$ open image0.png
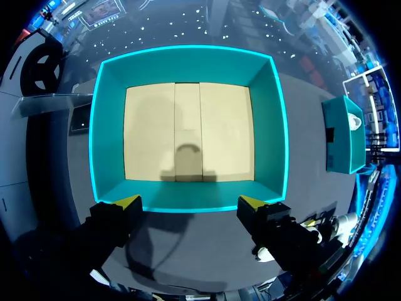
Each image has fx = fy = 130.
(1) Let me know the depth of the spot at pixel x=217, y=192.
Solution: about 26.2 cm
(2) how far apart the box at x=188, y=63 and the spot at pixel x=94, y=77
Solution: about 36.5 cm
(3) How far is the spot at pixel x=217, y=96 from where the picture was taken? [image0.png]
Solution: about 33.1 cm
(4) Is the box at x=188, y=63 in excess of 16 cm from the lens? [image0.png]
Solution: yes
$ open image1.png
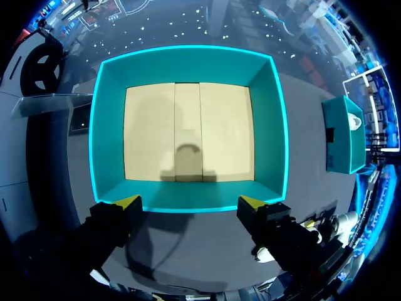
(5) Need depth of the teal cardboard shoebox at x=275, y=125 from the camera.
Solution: about 23.3 cm
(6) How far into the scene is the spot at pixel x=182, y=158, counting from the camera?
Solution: about 33.1 cm
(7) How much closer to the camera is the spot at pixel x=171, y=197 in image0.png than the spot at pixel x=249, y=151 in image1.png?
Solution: 10.0 cm
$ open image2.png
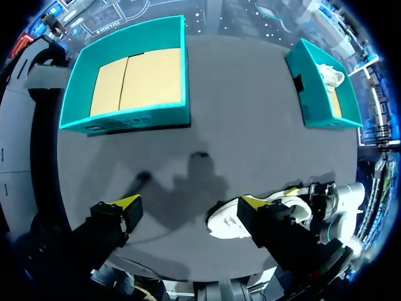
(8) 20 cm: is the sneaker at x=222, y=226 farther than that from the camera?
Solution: yes
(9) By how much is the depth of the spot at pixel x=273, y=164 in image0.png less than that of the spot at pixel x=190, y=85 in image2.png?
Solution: 10.4 cm
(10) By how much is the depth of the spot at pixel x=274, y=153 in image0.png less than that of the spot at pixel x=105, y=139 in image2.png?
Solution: 11.4 cm
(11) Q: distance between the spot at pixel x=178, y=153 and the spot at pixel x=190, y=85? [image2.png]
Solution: about 19.7 cm
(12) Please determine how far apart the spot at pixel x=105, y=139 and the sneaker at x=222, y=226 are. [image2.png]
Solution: about 42.8 cm
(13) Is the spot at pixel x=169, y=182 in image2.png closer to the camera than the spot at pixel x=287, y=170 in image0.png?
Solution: no
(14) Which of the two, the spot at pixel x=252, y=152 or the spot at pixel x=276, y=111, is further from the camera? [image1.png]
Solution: the spot at pixel x=252, y=152
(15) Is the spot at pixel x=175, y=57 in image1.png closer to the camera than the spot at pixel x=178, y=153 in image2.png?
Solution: yes
